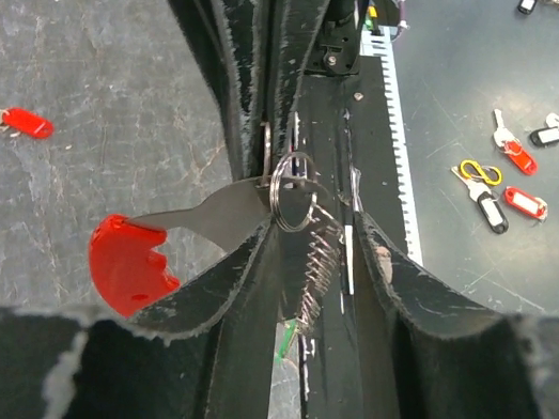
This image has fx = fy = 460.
Is the small red-headed key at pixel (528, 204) closer to the camera than the red tag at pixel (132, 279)? Choose closer if so, farther if not.
A. closer B. farther
Answer: B
Hey, if someone wanted to slide the small red-headed key so it lines up with the gripper, would they push it right or left in the photo?
A. right B. left
Answer: B
Consider the red tag. Is the small red-headed key to its right or its left in the image?
A. right B. left
Answer: A
